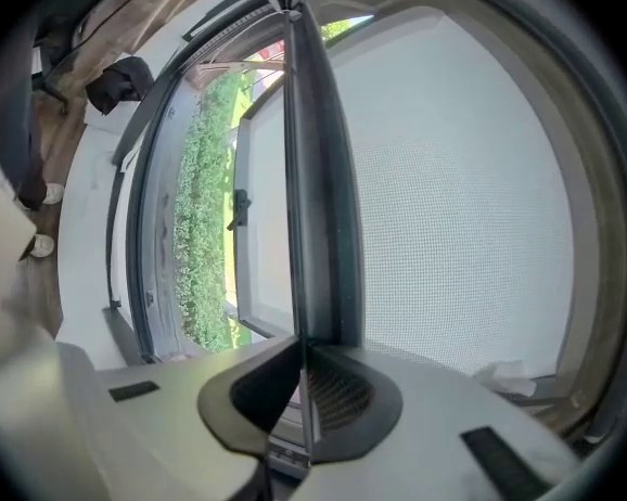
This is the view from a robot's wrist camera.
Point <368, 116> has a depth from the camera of 27 cm.
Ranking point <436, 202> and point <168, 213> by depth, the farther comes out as point <168, 213>.
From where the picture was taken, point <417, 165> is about 23 cm away.
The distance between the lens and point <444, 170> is 20 cm.
